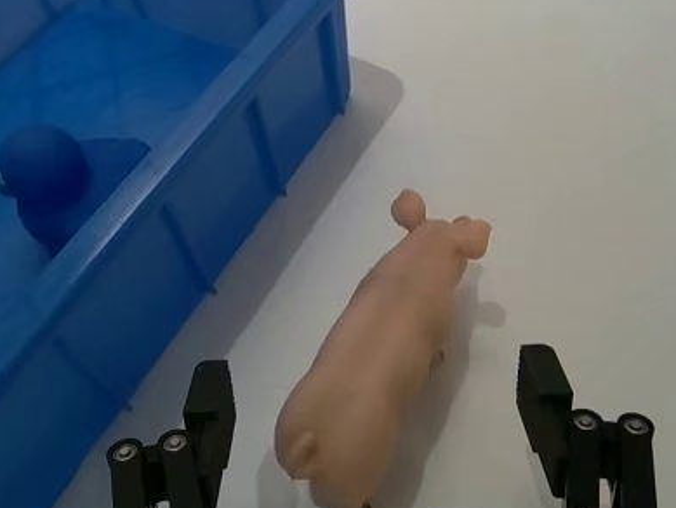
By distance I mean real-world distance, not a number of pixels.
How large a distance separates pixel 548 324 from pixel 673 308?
0.042m

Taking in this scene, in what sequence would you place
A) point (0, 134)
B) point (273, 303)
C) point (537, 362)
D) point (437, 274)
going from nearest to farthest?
point (537, 362), point (437, 274), point (273, 303), point (0, 134)

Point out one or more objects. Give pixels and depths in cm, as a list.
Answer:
- pink doll (376,336): 17.6 cm

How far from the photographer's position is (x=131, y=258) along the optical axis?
0.616 feet

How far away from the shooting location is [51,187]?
0.760 ft

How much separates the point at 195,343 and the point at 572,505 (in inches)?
5.34

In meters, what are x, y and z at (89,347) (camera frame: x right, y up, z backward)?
(-0.067, -0.025, -0.188)

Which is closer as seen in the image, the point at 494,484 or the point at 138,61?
the point at 494,484

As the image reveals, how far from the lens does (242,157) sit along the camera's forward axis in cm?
22.4

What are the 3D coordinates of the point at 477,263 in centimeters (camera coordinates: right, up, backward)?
(4.9, -0.3, -24.0)

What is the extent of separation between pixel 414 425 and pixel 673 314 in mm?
93

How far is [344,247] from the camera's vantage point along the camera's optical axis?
0.249m

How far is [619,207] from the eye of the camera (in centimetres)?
24.7

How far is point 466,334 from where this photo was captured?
0.226 metres

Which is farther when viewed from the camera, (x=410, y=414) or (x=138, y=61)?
(x=138, y=61)

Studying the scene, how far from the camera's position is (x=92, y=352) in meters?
0.191

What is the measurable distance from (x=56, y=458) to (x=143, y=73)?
6.91 inches

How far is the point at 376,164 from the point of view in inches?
10.60
